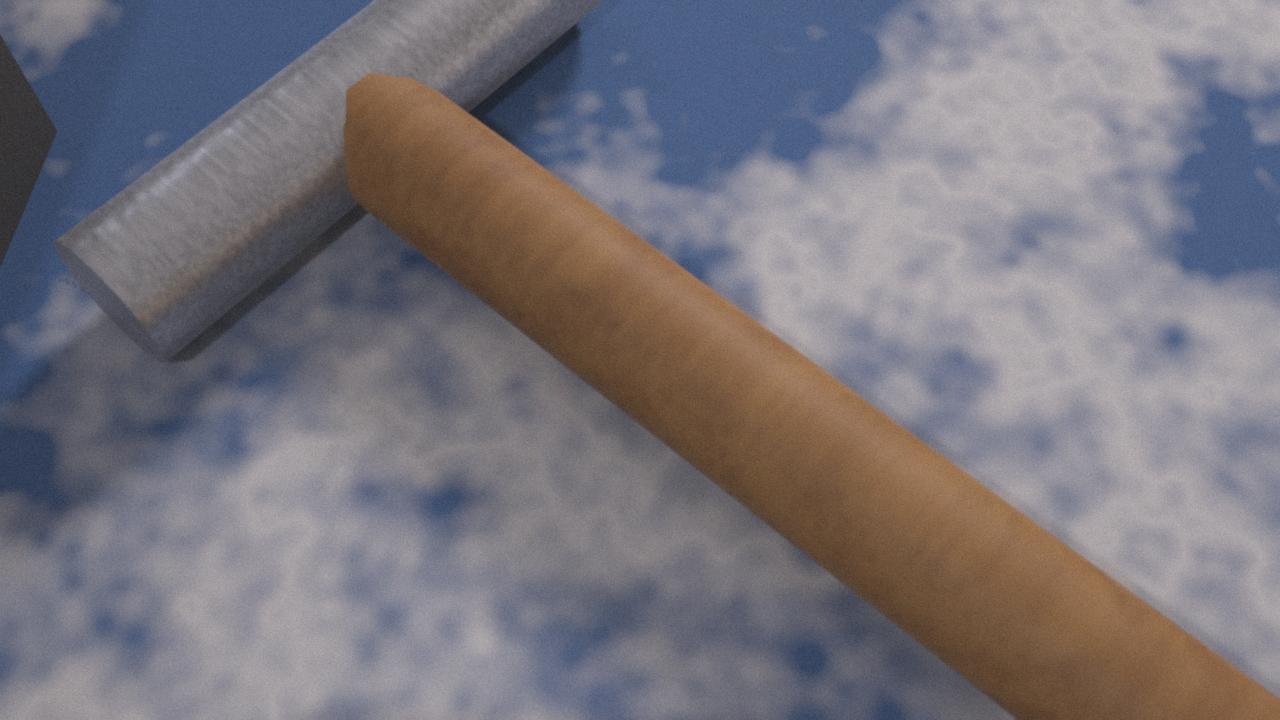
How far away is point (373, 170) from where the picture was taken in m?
0.230

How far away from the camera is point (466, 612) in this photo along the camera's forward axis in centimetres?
21.3

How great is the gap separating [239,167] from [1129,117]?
16.8 cm

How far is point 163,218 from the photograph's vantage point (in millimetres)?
218

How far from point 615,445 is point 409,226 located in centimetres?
5.2

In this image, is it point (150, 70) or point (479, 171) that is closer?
point (479, 171)

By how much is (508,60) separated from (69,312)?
92 millimetres

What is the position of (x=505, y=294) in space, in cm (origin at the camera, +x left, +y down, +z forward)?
(2.2, -1.1, 22.1)

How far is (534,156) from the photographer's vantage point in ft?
0.846

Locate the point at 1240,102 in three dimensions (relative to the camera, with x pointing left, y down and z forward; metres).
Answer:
(-0.118, -0.051, 0.264)

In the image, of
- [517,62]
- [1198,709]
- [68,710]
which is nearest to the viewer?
[1198,709]

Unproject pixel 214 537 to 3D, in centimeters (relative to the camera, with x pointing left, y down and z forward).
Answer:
(7.0, 2.9, 21.9)

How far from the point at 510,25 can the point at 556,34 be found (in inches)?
0.59

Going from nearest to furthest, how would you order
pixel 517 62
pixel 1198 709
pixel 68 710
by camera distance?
1. pixel 1198 709
2. pixel 68 710
3. pixel 517 62

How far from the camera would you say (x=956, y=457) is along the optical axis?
226mm

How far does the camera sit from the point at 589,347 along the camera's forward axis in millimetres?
214

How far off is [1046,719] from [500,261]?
0.109m

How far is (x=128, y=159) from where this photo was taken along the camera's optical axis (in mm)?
258

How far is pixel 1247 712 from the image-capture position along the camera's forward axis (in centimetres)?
17.9

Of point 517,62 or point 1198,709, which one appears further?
point 517,62

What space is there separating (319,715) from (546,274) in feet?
0.252

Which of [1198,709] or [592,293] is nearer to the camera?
[1198,709]

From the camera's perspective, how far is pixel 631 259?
0.216 meters
